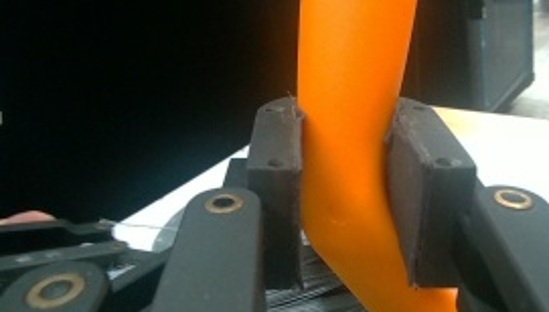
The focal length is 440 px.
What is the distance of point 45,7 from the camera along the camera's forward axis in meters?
0.99

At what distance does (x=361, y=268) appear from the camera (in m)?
0.10

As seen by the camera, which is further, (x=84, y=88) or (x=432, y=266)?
(x=84, y=88)

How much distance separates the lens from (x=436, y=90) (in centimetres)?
149.2

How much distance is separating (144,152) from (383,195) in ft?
3.81

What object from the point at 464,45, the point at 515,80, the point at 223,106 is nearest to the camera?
the point at 223,106

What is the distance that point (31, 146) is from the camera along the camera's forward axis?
3.378 ft

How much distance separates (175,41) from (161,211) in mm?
794

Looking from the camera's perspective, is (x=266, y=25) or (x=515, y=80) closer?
(x=266, y=25)

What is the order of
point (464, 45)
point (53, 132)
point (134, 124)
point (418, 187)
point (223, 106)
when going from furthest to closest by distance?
1. point (464, 45)
2. point (223, 106)
3. point (134, 124)
4. point (53, 132)
5. point (418, 187)

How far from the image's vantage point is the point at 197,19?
3.994 ft

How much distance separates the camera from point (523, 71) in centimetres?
186.5

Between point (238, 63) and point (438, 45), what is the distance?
0.67 m

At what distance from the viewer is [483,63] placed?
153.4 centimetres

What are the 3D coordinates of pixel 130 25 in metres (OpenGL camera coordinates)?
(-0.353, 0.324, -1.104)

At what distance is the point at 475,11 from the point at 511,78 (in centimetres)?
52.3

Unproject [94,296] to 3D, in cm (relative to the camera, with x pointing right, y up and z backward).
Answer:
(-2.3, -1.8, -5.9)

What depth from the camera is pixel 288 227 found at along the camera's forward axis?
0.08m

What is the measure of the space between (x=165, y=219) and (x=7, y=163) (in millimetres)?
710

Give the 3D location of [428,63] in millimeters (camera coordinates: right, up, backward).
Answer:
(521, 312, -1439)

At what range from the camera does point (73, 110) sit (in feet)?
3.50

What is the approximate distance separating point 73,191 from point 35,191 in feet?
0.27

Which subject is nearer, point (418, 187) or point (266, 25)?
point (418, 187)
